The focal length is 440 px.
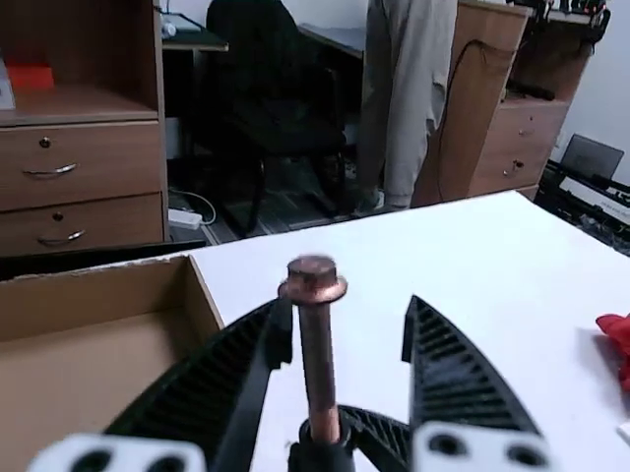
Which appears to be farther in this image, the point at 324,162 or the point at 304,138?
the point at 324,162

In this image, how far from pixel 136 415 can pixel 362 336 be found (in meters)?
0.31

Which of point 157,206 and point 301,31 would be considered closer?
point 157,206

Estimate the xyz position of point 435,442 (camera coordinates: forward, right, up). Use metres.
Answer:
(0.075, 0.020, -0.035)

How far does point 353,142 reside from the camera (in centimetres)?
251.2

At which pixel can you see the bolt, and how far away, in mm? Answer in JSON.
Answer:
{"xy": [315, 344], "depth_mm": 118}

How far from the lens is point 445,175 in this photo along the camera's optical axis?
1928mm

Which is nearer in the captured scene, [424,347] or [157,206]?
[424,347]

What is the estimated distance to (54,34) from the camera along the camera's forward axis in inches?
43.07

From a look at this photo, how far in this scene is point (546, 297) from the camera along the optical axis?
46.7 centimetres

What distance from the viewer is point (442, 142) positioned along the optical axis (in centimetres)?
190.9

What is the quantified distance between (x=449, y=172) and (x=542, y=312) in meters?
1.54

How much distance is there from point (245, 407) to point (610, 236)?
8.403ft

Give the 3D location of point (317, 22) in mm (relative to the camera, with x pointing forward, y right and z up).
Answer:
(2074, 9, 996)

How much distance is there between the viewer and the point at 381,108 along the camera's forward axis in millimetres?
1682

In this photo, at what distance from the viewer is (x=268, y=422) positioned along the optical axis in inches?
11.78

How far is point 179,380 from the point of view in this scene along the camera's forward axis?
0.309 ft

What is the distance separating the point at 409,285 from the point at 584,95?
2.33m
